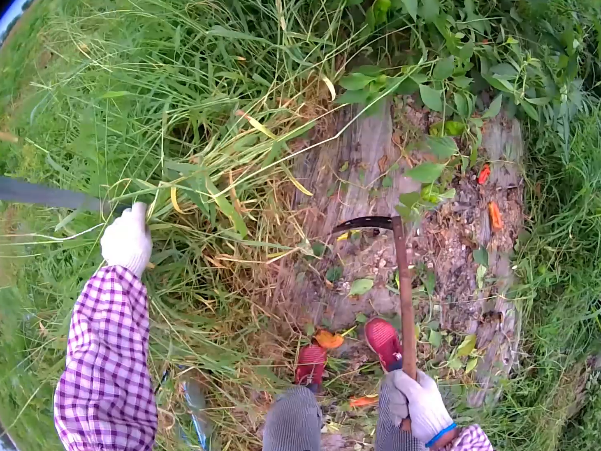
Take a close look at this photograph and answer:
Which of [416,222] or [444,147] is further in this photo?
[416,222]

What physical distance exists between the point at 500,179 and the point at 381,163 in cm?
49.6

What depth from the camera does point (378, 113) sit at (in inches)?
28.84

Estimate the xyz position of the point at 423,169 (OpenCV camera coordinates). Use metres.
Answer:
(0.188, -0.090, 0.352)

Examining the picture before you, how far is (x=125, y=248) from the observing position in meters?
0.319

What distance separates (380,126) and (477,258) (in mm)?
556

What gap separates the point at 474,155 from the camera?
0.725 meters

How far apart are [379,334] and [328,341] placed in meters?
0.173

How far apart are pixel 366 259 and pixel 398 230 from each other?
0.243 meters

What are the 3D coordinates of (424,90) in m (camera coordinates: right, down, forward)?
(0.185, -0.211, 0.315)

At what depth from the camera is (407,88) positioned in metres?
0.369

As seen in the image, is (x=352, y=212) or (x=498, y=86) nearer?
(x=498, y=86)

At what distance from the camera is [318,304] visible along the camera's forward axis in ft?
2.531

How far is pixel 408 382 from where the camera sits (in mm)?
292

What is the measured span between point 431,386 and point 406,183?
24.11 inches

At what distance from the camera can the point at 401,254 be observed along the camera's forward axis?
19.55 inches

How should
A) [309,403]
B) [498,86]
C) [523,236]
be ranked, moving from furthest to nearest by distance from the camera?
[523,236]
[309,403]
[498,86]

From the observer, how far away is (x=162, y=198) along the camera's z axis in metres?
0.364

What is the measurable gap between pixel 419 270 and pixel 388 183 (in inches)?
11.66

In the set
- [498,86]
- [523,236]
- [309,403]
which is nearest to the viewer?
[498,86]

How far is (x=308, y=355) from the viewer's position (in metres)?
0.755

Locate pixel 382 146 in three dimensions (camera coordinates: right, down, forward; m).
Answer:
(0.258, -0.256, 0.752)

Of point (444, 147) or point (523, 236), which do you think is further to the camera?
point (523, 236)
